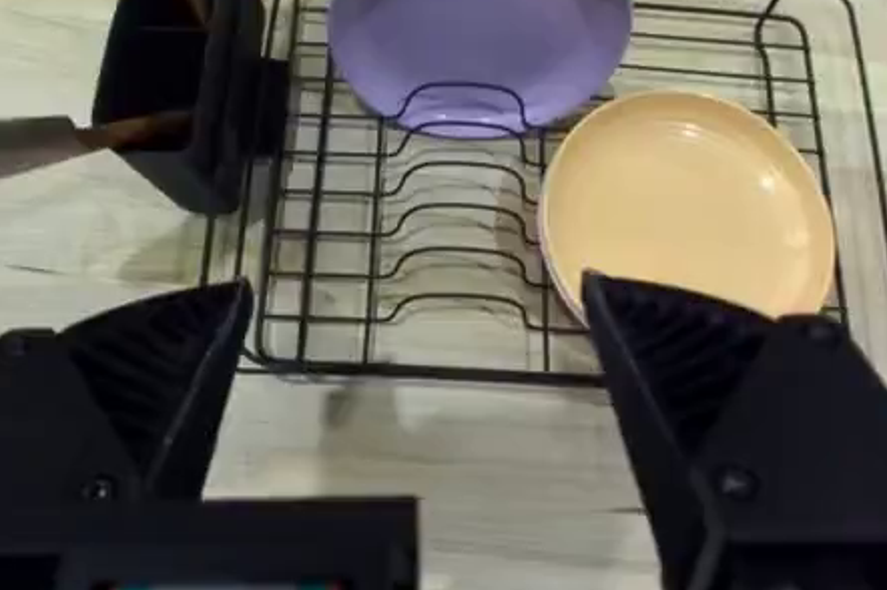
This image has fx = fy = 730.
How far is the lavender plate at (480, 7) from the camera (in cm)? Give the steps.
True span ≈ 17.4 cm
Opposite edges: (330, 19), (631, 19)
Span in the image = 631 - 330 = 301 px
Depth = focal length × true span / span in the image = 730 × 17.4 / 301 = 42.2 cm
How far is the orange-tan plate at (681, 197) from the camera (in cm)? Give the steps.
True span ≈ 17.6 cm
Opposite edges: (540, 208), (823, 202)
Span in the image = √((823 - 540)² + (208 - 202)²) = 283 px
Depth = focal length × true span / span in the image = 730 × 17.6 / 283 = 45.4 cm
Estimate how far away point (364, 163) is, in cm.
49.8
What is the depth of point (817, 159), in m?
0.51
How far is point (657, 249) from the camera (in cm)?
45.8
